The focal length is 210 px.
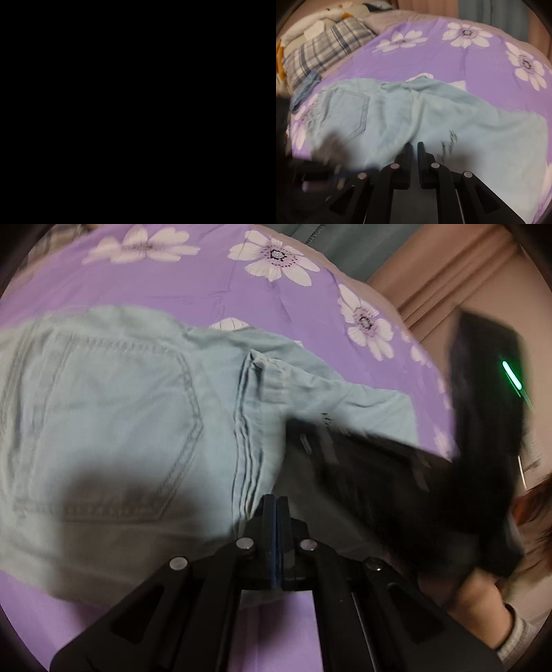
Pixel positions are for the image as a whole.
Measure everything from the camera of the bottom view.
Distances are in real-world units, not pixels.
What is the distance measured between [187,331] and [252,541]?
0.516 ft

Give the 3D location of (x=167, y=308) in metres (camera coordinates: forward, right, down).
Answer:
(0.154, -0.109, -0.141)

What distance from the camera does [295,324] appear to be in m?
0.263

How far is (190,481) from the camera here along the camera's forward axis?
0.361 feet

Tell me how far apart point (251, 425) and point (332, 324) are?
1.085 ft

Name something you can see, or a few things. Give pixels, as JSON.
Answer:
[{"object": "purple flowered bedspread", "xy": [173, 272]}]

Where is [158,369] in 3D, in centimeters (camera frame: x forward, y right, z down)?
(11.7, -7.9, -5.3)

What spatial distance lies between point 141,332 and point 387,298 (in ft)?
4.934

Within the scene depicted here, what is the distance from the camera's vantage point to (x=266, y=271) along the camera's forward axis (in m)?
0.328

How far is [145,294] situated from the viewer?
0.148 m

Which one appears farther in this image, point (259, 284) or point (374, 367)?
point (374, 367)

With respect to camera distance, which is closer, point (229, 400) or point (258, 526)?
point (258, 526)

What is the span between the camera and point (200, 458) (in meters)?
0.116

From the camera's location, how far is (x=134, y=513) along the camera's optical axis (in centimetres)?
8.9

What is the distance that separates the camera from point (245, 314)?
21.2cm

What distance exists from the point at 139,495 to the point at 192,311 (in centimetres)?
18.2

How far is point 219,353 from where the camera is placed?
14.9 centimetres

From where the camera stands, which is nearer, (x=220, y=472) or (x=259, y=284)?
(x=220, y=472)
